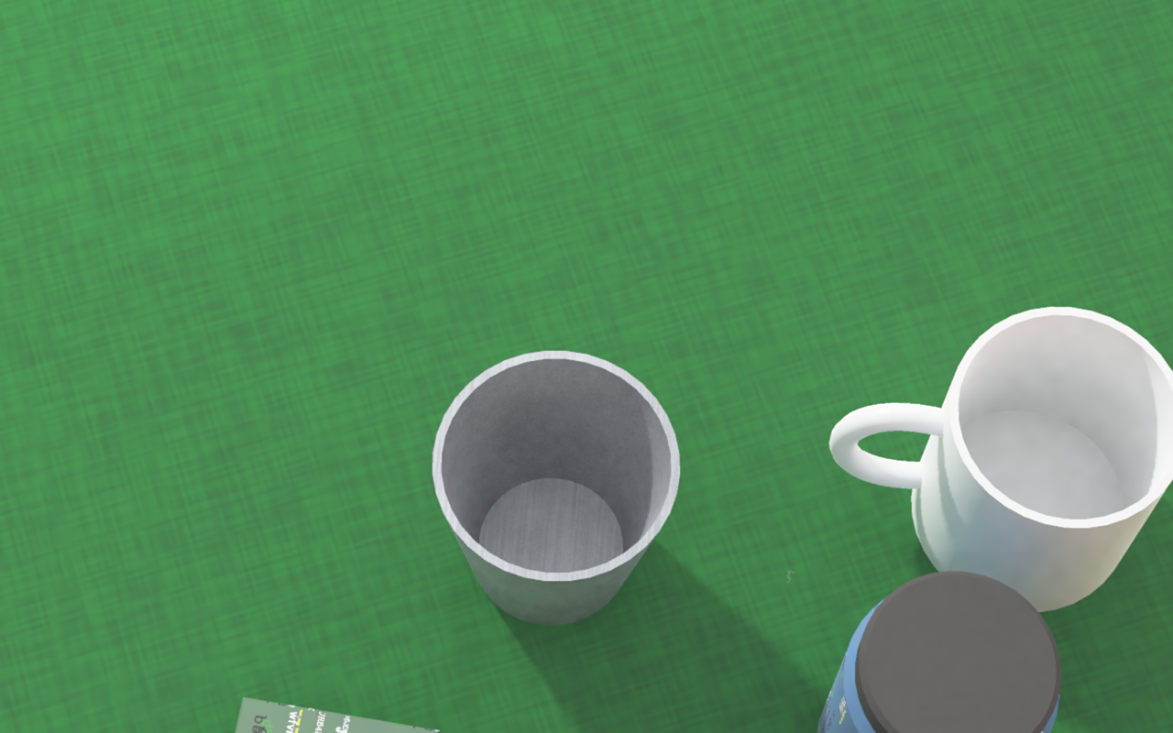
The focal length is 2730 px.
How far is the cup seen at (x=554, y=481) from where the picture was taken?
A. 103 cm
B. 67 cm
A
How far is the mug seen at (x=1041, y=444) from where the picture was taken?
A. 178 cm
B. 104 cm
B
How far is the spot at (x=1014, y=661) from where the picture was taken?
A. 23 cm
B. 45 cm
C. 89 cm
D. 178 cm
C
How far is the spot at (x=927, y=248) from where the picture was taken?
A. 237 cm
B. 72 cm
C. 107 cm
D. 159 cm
C
